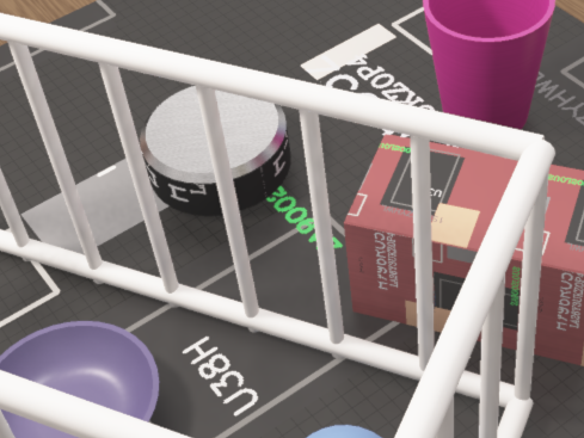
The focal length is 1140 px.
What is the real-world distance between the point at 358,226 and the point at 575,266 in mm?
103

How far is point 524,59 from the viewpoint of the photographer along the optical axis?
2.033 feet

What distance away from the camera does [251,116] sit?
0.655m

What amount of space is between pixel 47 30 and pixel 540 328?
269 millimetres

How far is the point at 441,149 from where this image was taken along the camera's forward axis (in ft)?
1.871

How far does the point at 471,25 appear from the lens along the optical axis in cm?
67.3

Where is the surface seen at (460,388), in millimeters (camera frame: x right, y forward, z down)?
(81, 545, 81)

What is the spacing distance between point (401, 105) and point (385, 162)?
0.134 metres

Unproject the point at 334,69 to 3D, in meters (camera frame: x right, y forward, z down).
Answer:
(0.028, 0.730, -0.096)

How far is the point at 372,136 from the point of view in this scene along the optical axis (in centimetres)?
68.4

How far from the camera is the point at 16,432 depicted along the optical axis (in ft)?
1.839

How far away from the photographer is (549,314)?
21.15 inches

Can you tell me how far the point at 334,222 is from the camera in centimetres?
64.0
